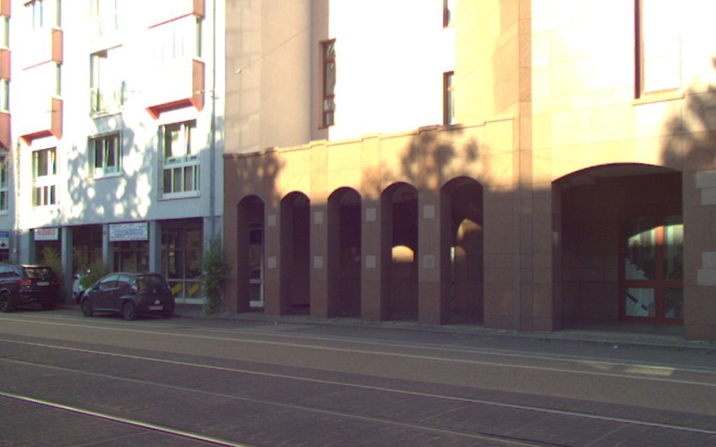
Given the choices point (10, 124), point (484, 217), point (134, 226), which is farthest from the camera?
point (10, 124)

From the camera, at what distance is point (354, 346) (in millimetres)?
13188

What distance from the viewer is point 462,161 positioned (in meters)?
18.5

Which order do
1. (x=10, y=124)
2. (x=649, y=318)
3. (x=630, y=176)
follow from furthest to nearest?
(x=10, y=124) > (x=630, y=176) > (x=649, y=318)

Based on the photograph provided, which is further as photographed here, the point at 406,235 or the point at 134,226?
the point at 134,226

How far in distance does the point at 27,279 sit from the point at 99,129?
236 inches

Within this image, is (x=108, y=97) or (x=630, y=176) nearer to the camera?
(x=630, y=176)

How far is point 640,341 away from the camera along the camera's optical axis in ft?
49.8

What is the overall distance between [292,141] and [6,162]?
54.4ft

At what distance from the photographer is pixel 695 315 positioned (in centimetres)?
1533

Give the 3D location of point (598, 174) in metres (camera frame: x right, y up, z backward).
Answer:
(6.04, 1.19, -19.63)

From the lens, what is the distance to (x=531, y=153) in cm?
1744

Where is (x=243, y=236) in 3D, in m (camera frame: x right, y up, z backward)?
(-3.61, -0.41, -23.23)

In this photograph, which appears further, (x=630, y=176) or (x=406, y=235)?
(x=406, y=235)

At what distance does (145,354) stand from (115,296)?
510 inches

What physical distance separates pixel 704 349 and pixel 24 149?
2694cm

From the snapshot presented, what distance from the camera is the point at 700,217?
1536 cm

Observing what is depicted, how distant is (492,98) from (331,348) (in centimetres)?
917

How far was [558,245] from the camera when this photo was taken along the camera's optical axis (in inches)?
683

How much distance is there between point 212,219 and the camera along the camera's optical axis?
77.7 ft

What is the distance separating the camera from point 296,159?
21.7m

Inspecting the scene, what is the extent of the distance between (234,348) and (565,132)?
9.32 metres

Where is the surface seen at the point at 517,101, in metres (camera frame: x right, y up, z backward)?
(3.59, 2.69, -17.58)
